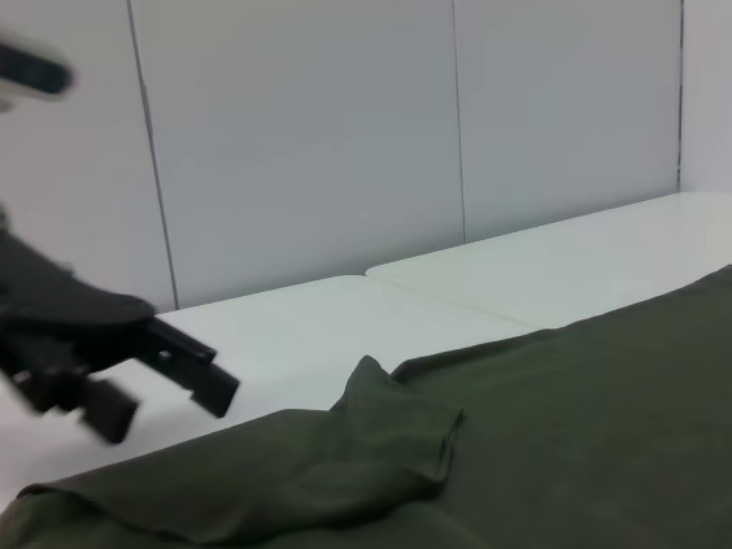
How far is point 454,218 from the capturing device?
1007 millimetres

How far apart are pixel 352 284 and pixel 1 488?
455mm

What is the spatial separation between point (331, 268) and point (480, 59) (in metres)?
0.32

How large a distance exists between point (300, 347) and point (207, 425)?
152 millimetres

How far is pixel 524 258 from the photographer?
89.4 centimetres

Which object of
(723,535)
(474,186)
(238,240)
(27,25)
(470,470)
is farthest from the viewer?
(474,186)

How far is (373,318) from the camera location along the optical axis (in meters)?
0.73

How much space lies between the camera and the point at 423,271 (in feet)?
2.91

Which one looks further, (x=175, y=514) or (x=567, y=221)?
(x=567, y=221)

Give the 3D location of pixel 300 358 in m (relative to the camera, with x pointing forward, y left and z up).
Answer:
(0.636, 0.053, -0.068)

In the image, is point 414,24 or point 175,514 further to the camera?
point 414,24

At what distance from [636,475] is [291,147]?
0.57 meters

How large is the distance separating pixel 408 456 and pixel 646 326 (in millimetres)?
285

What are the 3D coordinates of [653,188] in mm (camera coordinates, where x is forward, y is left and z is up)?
(1188, -432, 129)

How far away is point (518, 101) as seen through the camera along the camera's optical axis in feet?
3.35

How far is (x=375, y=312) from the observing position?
0.75 meters

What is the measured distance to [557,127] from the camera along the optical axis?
3.493 ft

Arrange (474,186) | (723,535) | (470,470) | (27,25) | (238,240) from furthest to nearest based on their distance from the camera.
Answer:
(474,186) > (238,240) > (27,25) > (470,470) > (723,535)

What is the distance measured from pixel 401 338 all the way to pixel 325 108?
32.9cm

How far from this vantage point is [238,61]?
0.81m

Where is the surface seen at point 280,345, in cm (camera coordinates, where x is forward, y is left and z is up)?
(67.4, 7.3, -6.1)

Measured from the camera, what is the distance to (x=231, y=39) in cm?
80.7

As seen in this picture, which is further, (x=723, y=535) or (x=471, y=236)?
(x=471, y=236)
